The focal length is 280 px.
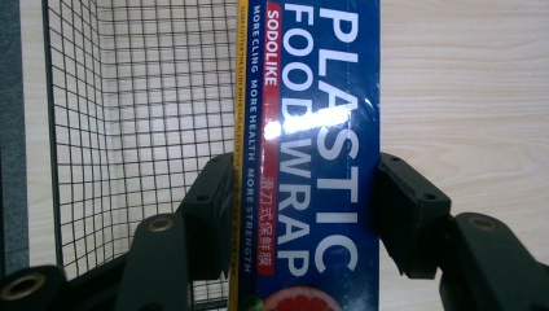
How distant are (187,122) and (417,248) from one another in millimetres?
228

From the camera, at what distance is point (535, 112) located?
0.307m

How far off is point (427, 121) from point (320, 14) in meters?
0.243

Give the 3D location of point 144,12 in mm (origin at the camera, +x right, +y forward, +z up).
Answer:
(-121, 259, 133)

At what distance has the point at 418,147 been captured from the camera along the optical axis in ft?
0.945

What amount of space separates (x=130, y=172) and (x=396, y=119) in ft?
0.861

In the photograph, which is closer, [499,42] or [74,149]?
[74,149]

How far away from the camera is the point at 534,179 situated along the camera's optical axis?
303 millimetres

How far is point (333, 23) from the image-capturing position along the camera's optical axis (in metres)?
0.096

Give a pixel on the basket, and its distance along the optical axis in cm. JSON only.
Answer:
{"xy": [130, 130], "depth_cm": 25.4}

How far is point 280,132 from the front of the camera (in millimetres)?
89

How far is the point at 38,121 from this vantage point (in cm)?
24.6

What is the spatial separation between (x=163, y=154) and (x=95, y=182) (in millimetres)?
63

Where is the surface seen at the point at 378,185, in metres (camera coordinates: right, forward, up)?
(0.034, 0.092, -0.010)

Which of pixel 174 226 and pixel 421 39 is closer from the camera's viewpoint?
pixel 174 226

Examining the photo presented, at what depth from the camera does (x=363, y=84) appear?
0.314 feet

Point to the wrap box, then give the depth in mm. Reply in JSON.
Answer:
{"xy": [311, 161], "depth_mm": 89}

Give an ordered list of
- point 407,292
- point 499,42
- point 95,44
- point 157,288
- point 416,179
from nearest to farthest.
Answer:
point 157,288
point 416,179
point 95,44
point 407,292
point 499,42

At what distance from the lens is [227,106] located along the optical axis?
0.265 meters
